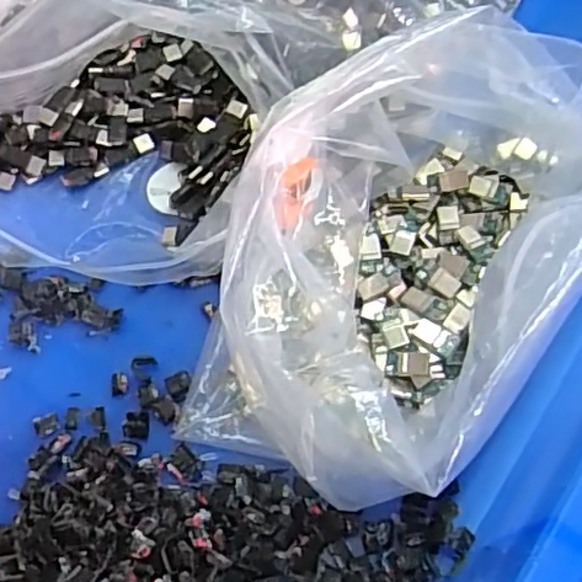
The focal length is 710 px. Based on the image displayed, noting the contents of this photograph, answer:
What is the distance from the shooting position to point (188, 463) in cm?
24.4

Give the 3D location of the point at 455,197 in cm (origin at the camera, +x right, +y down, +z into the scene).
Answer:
(6.3, -3.6, 27.8)

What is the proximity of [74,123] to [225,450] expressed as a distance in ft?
0.514

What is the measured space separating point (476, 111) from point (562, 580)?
173 millimetres

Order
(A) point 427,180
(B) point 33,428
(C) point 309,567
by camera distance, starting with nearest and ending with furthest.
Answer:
1. (C) point 309,567
2. (B) point 33,428
3. (A) point 427,180

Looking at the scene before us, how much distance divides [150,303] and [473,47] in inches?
5.91

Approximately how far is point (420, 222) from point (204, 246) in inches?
3.25

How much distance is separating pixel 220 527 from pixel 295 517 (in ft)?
0.081

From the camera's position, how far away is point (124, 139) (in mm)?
302

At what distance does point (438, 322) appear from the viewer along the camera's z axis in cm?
25.2

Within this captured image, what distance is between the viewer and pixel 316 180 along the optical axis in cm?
26.4

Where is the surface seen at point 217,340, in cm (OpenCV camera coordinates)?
(-2.7, 1.8, 26.0)

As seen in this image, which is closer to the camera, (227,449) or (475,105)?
(227,449)

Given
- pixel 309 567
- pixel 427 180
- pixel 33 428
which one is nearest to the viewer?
pixel 309 567

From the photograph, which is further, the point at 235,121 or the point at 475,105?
the point at 235,121

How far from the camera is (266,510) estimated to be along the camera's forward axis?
0.773 ft

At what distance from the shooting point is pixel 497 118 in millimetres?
271

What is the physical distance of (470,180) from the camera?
279 mm

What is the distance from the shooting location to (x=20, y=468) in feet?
0.810

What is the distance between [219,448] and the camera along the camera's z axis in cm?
24.6

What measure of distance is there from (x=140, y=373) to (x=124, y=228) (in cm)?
6.6

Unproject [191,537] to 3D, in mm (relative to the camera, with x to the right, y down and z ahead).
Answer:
(-32, 79, 225)

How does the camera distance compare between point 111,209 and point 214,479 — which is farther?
point 111,209
